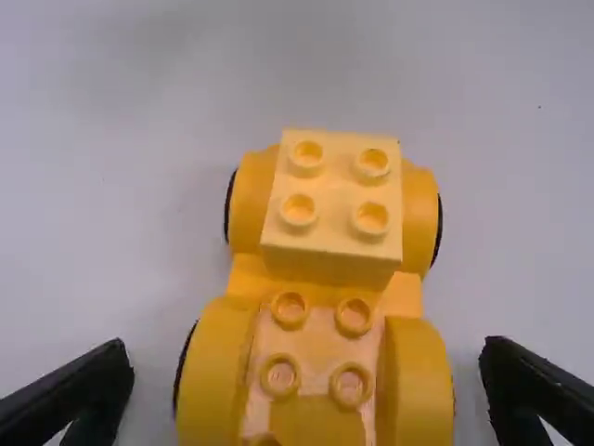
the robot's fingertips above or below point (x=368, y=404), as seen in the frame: above
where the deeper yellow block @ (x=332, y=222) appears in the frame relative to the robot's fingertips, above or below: above
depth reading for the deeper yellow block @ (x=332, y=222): 3 inches
